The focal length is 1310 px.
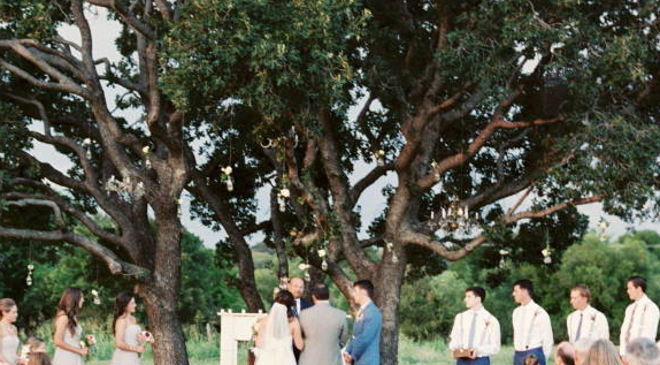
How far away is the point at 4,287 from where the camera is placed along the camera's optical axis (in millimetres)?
55236

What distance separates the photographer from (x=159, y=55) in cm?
1739

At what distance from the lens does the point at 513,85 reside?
20.1 m

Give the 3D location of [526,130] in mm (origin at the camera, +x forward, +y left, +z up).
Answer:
(20654, -3064, 809)

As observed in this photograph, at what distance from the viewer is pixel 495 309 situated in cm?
6193

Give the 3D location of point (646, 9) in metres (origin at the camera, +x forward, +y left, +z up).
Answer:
(18.03, -4.31, 2.35)

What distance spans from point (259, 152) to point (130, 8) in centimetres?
489

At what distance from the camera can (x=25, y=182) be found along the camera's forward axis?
19872 millimetres

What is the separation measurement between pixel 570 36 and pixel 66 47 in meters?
7.48

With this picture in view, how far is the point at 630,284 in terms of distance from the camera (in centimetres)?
1414

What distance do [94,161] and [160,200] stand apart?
9.96 feet

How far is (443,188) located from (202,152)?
4084 millimetres

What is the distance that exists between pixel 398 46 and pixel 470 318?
6.20 m

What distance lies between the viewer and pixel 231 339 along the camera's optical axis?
1734cm

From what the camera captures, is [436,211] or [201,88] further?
[436,211]

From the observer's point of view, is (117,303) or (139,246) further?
(139,246)

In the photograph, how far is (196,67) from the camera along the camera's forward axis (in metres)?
16.5

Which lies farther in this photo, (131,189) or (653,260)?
(653,260)

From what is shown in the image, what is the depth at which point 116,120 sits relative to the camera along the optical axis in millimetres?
21508

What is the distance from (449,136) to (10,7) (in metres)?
7.91

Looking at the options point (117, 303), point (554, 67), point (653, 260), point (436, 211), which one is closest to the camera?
point (117, 303)

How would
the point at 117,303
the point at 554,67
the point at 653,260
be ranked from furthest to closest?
1. the point at 653,260
2. the point at 554,67
3. the point at 117,303

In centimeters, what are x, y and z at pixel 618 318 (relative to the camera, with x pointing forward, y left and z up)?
(6210, -1353, -638)
